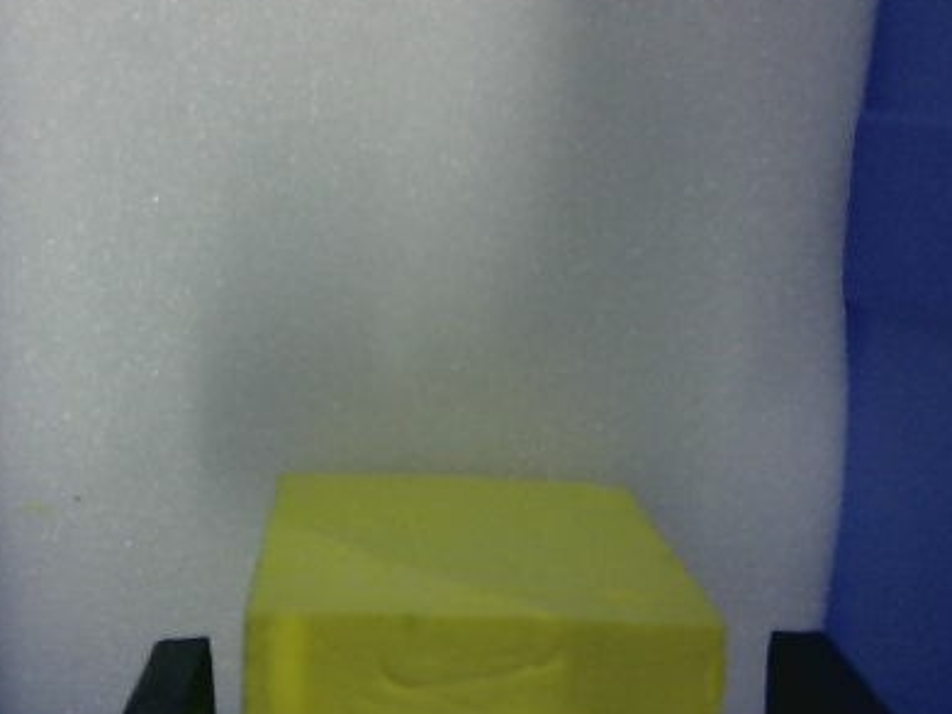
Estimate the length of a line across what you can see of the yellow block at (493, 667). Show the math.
Real size ≈ 6.0 cm
Endpoints: (244, 667), (724, 667)
Size in pixels = 724 - 244 = 480 px
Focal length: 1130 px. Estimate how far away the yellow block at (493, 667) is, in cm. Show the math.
Depth = focal length * real size / size in pixels = 1130 * 6.0 / 480 = 14.1 cm
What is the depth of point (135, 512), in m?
0.20
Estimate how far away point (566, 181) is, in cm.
19.2
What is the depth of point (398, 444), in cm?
19.7
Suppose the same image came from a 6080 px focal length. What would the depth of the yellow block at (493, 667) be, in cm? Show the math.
Depth = focal length * real size / size in pixels = 6080 * 6.0 / 480 = 76.0 cm
